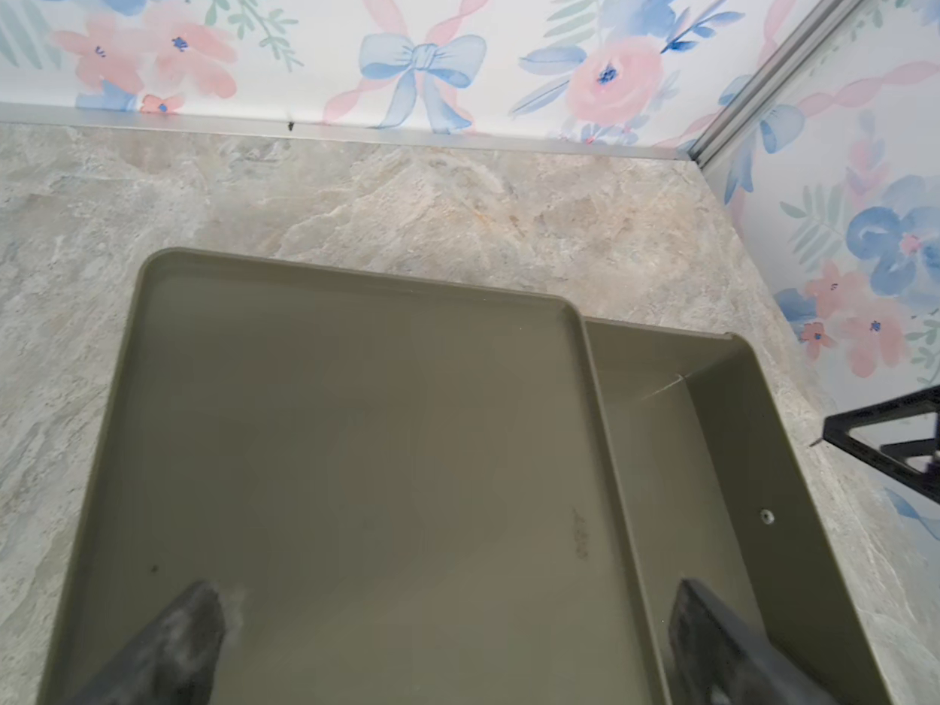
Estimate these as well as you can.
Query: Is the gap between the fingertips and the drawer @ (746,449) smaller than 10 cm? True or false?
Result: false
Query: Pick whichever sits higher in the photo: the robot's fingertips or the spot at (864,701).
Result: the robot's fingertips
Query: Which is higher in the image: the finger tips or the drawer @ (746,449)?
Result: the drawer @ (746,449)
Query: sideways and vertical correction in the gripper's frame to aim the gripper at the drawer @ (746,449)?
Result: right 18.4 cm, down 12.3 cm
